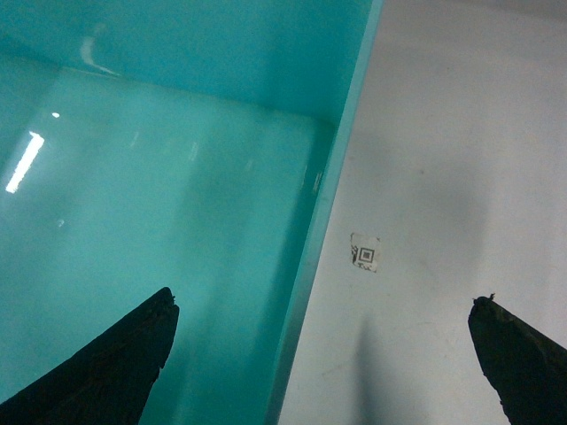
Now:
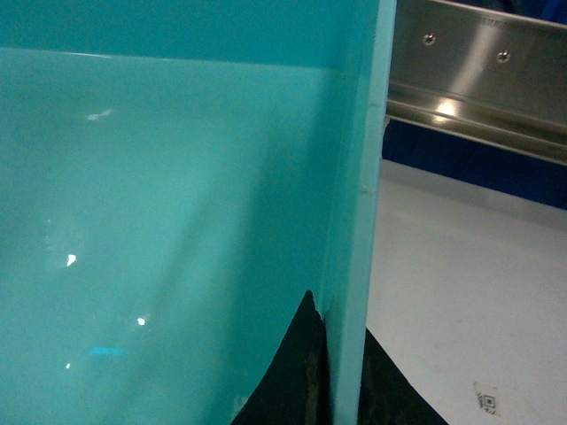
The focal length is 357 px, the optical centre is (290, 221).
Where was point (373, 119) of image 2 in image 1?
moved
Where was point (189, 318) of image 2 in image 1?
out of view
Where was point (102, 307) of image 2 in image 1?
out of view
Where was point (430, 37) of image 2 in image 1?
out of view
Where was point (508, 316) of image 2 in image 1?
[448, 140]
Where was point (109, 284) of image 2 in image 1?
out of view
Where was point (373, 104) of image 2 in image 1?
moved
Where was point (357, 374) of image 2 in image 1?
on the gripper
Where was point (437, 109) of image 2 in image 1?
out of view
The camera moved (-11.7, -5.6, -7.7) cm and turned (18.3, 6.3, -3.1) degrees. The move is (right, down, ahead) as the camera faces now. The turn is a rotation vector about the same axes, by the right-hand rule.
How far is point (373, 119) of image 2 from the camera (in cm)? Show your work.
Match in image 1: it moved, so can't triangulate
Depth by eye ≈ 7.1 cm
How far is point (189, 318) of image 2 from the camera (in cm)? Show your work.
Match in image 1: out of view, so can't triangulate
Depth by eye ≈ 16.4 cm
